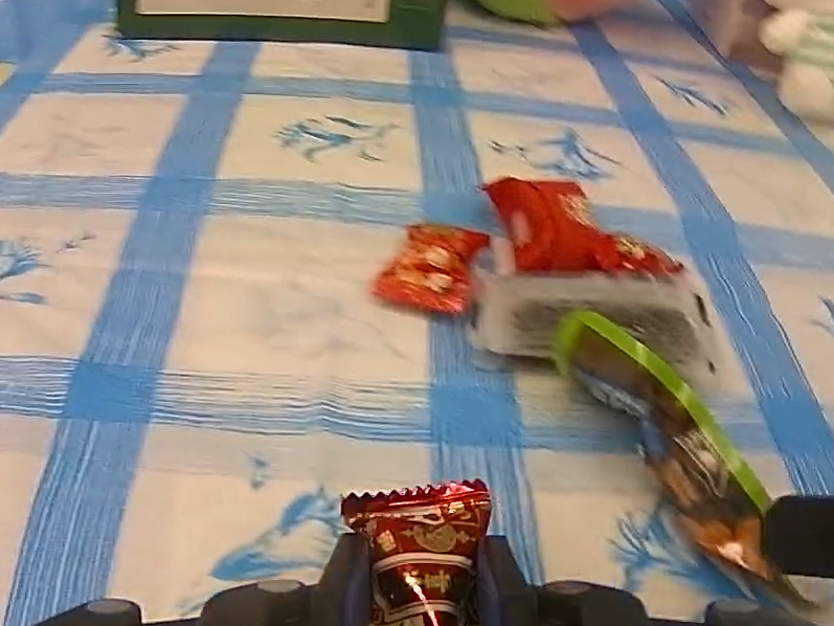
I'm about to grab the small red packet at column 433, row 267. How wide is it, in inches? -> 1.2 in.
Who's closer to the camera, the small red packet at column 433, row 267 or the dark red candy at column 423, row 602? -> The dark red candy.
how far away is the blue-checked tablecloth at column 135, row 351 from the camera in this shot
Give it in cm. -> 25.1 cm.
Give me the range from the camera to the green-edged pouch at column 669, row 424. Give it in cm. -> 22.1 cm.
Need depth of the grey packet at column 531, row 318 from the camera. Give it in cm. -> 26.1 cm.
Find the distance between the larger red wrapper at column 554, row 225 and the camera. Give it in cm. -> 29.7 cm.
